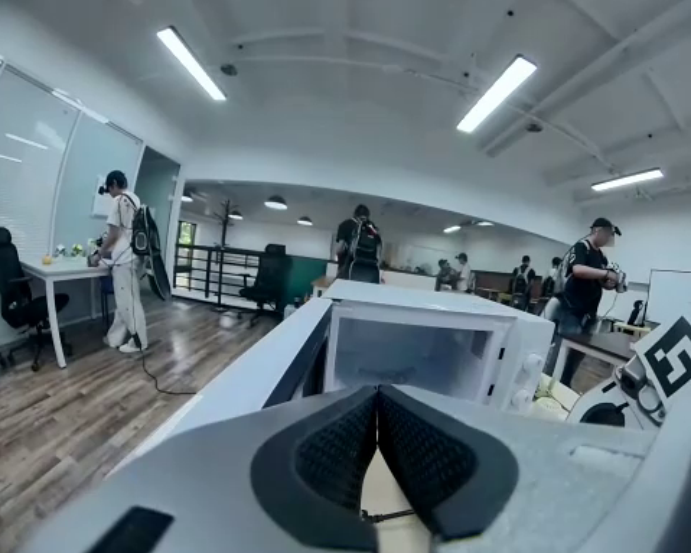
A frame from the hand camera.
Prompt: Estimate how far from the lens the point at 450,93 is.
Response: About 2.323 m

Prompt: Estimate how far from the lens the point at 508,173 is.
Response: About 3.164 m

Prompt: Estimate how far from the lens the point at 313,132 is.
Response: About 3.216 m

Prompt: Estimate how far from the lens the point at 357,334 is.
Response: About 0.614 m

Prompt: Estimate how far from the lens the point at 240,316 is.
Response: About 3.418 m

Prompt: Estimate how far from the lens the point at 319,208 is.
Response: About 5.129 m

